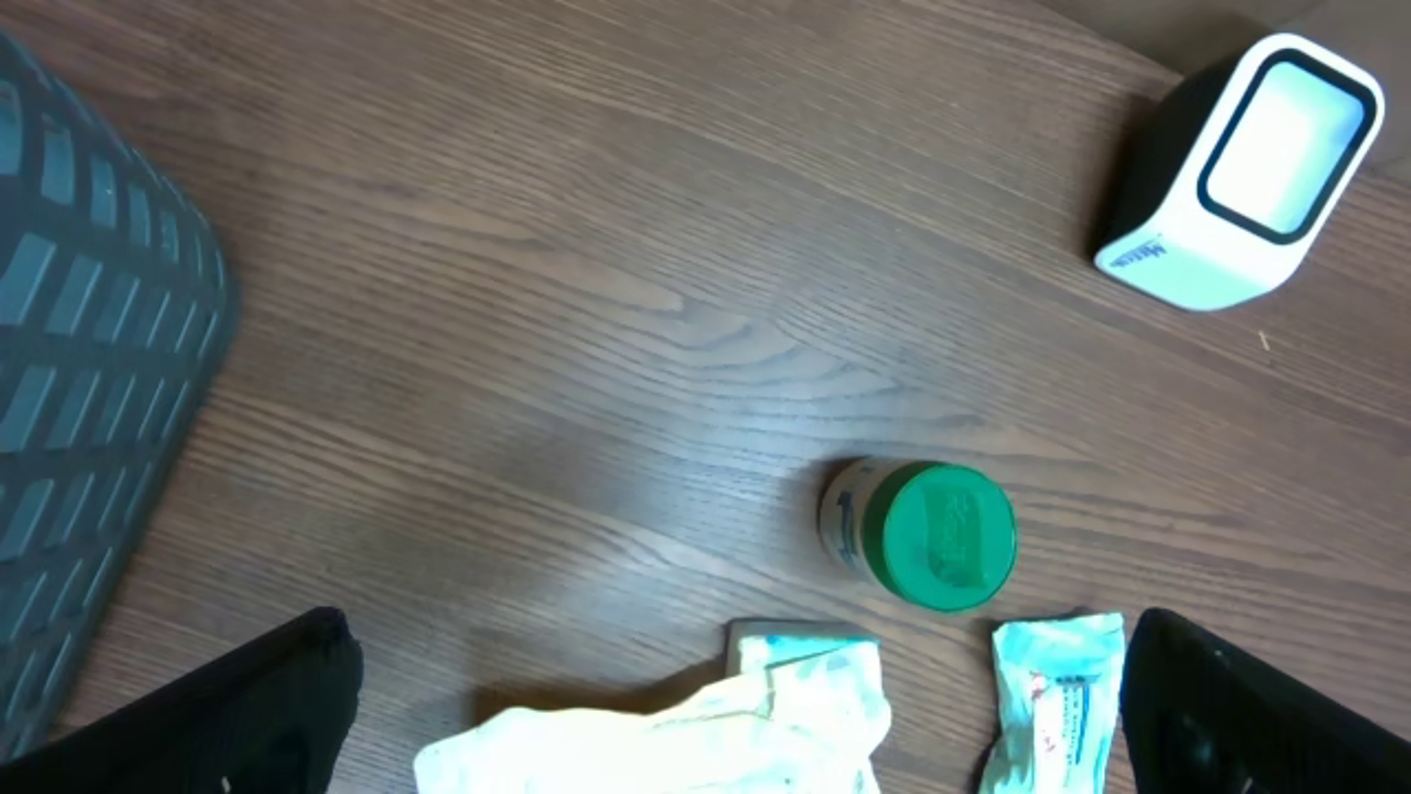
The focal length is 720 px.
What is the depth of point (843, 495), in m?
0.361
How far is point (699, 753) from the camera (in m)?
0.343
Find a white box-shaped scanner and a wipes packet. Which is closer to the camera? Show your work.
White box-shaped scanner: pixel (1251, 144), depth ≈ 36.5 cm
Wipes packet: pixel (1081, 698), depth ≈ 9.0 cm
Comparison: 9.0 < 36.5
Closer to the camera: wipes packet
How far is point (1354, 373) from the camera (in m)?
0.462
